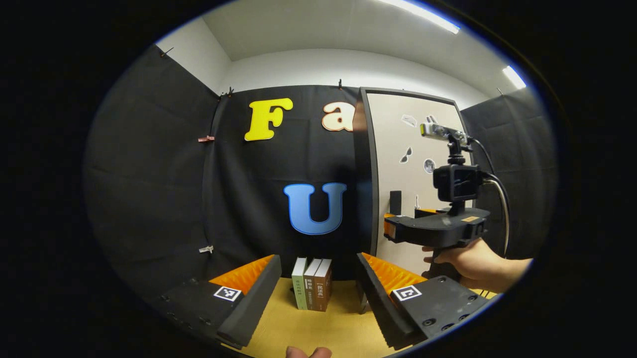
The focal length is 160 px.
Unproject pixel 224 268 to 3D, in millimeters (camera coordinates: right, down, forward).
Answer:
(-543, 573, 671)

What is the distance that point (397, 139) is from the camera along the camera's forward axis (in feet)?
1.28

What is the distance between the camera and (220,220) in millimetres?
711

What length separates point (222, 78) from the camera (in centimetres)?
84.1

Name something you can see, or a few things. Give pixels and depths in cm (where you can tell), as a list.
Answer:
- wooden table (318, 333)
- handle (395, 202): 36.5 cm
- tall cabinet (412, 164): 38.3 cm

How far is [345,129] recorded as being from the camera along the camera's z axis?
85.0cm

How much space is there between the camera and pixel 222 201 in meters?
0.74

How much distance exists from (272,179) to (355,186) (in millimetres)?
423

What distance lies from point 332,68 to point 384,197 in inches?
43.59

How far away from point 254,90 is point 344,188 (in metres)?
0.92

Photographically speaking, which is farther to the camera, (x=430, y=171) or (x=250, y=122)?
(x=250, y=122)

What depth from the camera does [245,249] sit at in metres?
0.74

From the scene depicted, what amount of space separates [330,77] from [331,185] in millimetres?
844

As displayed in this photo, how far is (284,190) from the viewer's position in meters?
0.80

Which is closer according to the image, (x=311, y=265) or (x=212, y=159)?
(x=311, y=265)

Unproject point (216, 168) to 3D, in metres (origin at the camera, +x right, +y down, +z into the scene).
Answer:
(-0.555, -0.077, 0.745)

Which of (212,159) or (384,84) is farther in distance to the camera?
(384,84)

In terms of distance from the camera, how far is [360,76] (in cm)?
87.9
